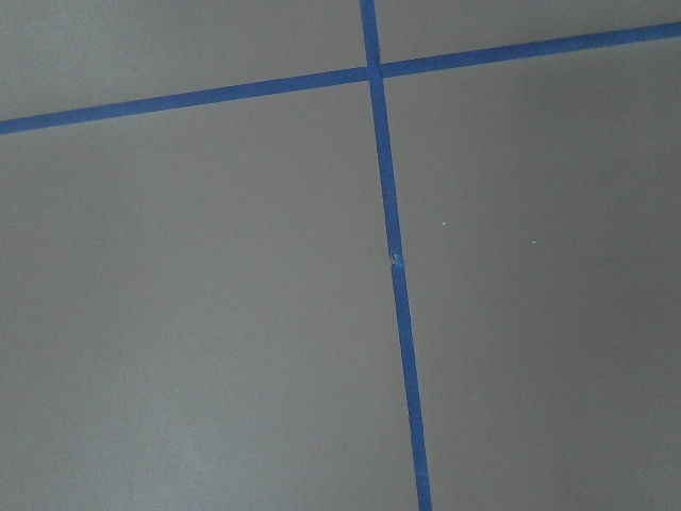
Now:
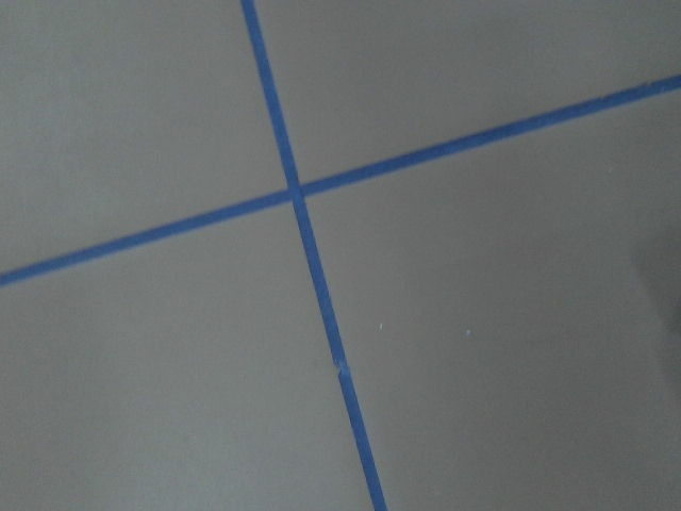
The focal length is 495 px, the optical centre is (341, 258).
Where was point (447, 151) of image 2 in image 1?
[541, 48]
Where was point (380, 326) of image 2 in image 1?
[442, 222]
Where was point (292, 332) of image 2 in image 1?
[350, 218]
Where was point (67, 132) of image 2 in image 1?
out of view
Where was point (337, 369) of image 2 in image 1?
[391, 261]
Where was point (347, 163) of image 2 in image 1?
[434, 46]
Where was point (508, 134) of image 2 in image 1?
[607, 38]
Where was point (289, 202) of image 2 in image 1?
[366, 81]
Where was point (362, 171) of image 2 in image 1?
[448, 57]
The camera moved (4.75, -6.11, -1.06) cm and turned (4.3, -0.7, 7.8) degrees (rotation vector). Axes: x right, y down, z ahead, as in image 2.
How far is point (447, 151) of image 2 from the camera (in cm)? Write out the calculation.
In image 1: (541, 48)
Lens distortion: small
Corrected for the turn = (541, 48) rotated by (-4.3, 0.7, -7.8) degrees = (515, 65)
Shift in y = 65 - 151 = -86 px
Pixels from centre = 65 - 258 = -193 px
Depth = (focal length * move down - pixels from centre * move ahead) / shift = (495 * (-6.11) - (-193) * (-1.06)) / (-86) = (-3024.45 - 204.58) / (-86) = -3229.03 / (-86) = 37.5 cm
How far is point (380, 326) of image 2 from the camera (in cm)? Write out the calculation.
In image 1: (442, 222)
Lens distortion: small
Corrected for the turn = (442, 222) rotated by (-4.3, 0.7, -7.8) degrees = (445, 245)
Shift in y = 245 - 326 = -81 px
Pixels from centre = 245 - 258 = -13 px
Depth = (focal length * move down - pixels from centre * move ahead) / shift = (495 * (-6.11) - (-13) * (-1.06)) / (-81) = (-3024.45 - 13.78) / (-81) = -3038.23 / (-81) = 37.5 cm
